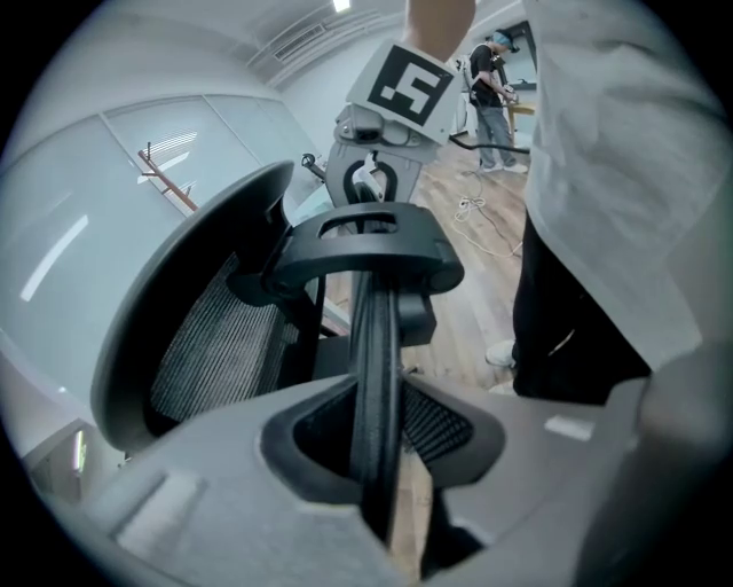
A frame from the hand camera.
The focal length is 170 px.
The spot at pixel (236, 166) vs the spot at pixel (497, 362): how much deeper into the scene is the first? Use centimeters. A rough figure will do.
46 cm
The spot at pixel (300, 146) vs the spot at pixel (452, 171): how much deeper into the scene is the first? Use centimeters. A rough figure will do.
37 cm
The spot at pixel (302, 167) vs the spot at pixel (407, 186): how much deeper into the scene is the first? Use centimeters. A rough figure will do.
198 cm
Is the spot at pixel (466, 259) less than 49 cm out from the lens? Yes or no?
no
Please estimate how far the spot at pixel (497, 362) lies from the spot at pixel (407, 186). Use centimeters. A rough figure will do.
81 cm
